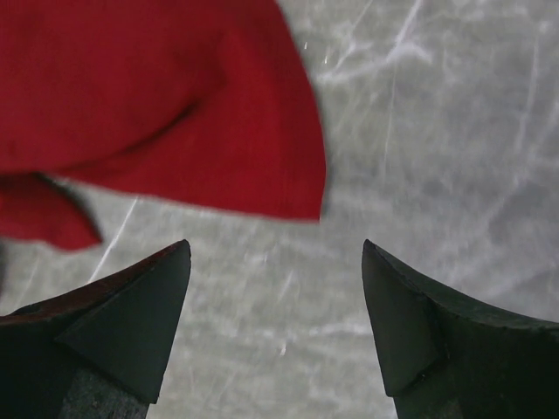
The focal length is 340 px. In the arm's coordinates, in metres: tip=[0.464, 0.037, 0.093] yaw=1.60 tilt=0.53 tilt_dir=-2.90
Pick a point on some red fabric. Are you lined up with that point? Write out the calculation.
Red fabric: pixel (173, 99)
Going straight down, the gripper lands at: (293, 196)
Offset right in the picture ≈ -0.068 m
Offset up in the picture ≈ 0.059 m
Picture right, in the arm's axes = (cos(yaw), sin(yaw)) = (cos(1.60), sin(1.60)) = (-0.029, 1.000)
Picture up, in the arm's axes = (-sin(yaw), cos(yaw)) = (-1.000, -0.029)
Move = offset right · picture right + offset up · picture up = -0.068 · (-0.029, 1.000) + 0.059 · (-1.000, -0.029) = (-0.057, -0.070) m
New position = tip + move = (0.464, 0.037) + (-0.057, -0.070) = (0.407, -0.033) m
Length of the move = √((-0.057)² + (-0.070)²) = 0.090 m
Lined up (within 0.02 m)? 0.090 ≥ 0.02, so no
